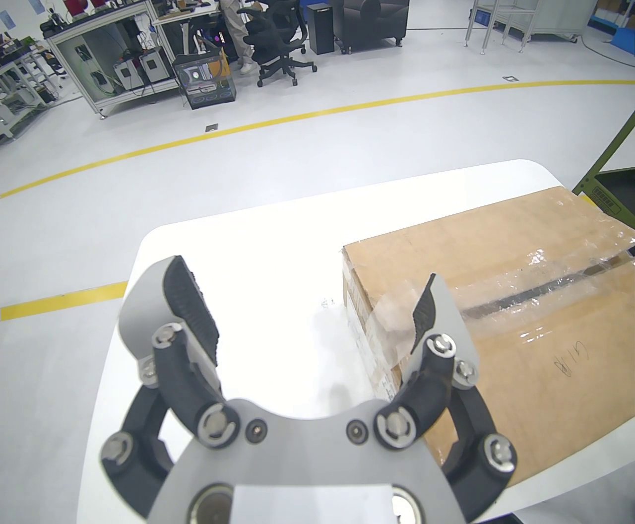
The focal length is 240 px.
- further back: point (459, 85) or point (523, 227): point (459, 85)
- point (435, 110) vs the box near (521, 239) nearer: the box near (521, 239)
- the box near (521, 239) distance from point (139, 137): 3.00 m
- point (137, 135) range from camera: 2.25 m
